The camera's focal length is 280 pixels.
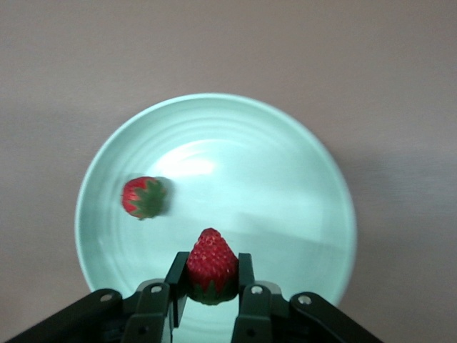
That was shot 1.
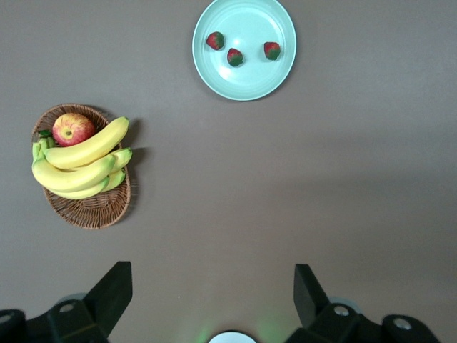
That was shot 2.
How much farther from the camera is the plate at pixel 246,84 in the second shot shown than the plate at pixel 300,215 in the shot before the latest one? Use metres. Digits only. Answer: 0.350
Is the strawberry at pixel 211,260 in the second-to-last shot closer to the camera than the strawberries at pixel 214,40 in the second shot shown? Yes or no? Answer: yes
